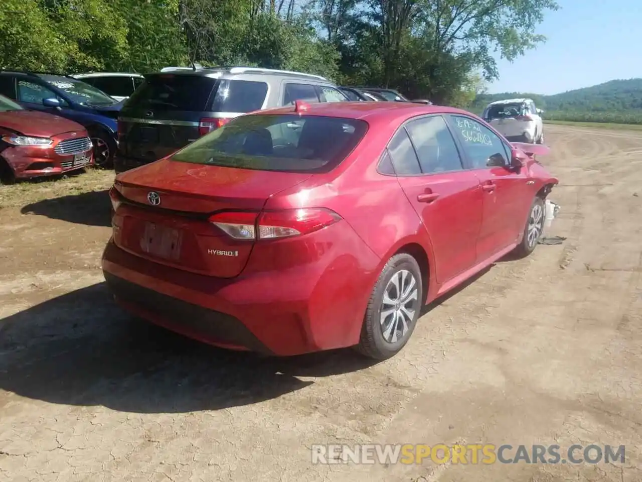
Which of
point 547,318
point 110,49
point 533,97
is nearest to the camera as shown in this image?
point 547,318

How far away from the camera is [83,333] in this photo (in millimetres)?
3979

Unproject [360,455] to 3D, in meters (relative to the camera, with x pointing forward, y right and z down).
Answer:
(2.82, 0.20, 1.06)

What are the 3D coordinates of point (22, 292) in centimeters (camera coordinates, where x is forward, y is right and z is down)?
(467, -244, 42)

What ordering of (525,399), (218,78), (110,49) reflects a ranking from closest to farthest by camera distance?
1. (525,399)
2. (218,78)
3. (110,49)

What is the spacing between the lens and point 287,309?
9.84 ft

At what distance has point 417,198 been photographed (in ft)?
12.3

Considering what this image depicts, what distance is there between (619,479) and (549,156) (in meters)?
14.8

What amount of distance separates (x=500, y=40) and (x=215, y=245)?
36.1 meters

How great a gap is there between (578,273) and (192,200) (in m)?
4.04

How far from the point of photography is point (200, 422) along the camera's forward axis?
3.03m

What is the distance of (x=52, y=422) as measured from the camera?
2988 mm

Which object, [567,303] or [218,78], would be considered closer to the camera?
[567,303]

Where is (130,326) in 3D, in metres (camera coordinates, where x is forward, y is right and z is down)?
(4.12, -1.38, 0.61)

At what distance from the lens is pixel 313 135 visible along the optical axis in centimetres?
380

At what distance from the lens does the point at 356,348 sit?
3.58m

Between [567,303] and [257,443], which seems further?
[567,303]

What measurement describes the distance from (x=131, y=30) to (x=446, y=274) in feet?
46.2

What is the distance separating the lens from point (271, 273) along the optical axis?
118 inches

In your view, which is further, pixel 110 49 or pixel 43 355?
pixel 110 49

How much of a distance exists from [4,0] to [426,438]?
1136 cm

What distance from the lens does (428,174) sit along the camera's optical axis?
4.00 m

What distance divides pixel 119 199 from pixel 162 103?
338cm
